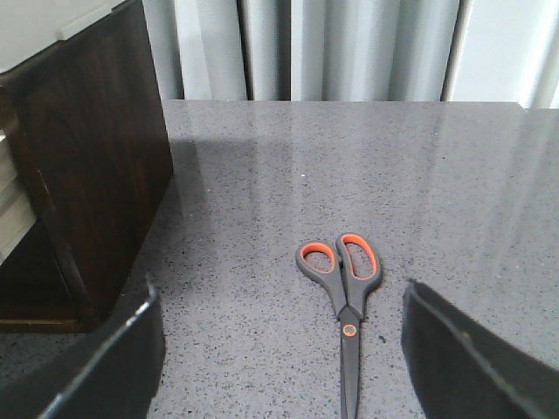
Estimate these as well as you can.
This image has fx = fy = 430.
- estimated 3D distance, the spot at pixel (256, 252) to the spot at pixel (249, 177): 5.5 inches
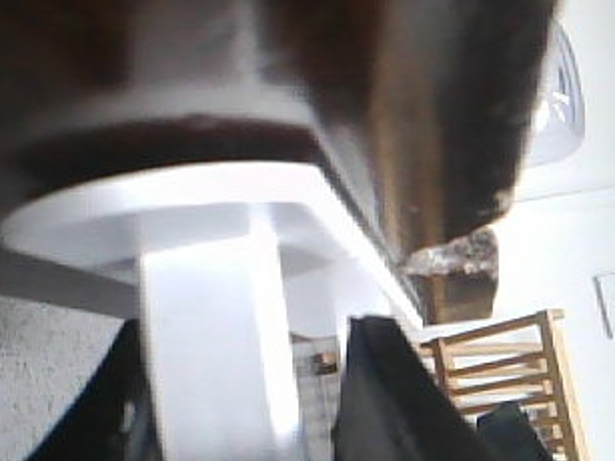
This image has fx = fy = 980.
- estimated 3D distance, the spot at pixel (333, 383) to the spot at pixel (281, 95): 1.5 inches
